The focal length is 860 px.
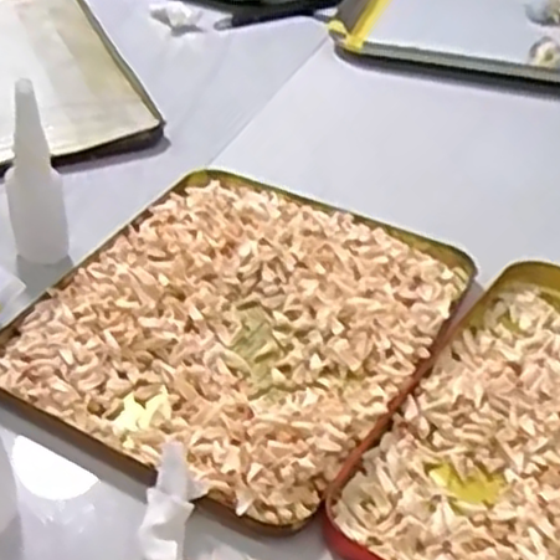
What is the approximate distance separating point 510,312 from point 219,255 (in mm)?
171

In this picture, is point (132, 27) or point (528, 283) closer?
point (528, 283)

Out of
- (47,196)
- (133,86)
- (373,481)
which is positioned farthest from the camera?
(133,86)

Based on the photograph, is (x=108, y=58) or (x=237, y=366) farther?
(x=108, y=58)

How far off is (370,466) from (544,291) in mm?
181

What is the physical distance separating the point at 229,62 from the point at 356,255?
0.316m

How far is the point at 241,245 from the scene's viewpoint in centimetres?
54.1

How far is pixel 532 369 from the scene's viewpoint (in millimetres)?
477

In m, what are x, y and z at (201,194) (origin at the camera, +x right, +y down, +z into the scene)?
(-0.052, -0.054, 0.574)

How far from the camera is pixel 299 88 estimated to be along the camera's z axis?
0.750 m

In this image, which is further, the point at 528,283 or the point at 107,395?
the point at 528,283

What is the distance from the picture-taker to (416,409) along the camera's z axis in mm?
443

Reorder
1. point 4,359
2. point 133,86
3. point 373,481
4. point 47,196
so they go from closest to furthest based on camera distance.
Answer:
point 373,481 → point 4,359 → point 47,196 → point 133,86

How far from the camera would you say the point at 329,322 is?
1.634ft

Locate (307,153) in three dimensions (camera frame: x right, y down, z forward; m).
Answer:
(0.020, -0.104, 0.772)

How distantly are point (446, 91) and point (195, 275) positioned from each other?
1.175ft

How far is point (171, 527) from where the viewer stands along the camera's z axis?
0.367 metres

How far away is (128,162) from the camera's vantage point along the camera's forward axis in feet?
2.072

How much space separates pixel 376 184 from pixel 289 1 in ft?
0.612

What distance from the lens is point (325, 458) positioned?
41.0 centimetres

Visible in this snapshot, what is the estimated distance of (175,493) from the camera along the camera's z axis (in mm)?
379

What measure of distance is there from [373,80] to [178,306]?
1.189ft

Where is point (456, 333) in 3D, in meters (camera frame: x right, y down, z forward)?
(0.095, 0.031, 0.494)
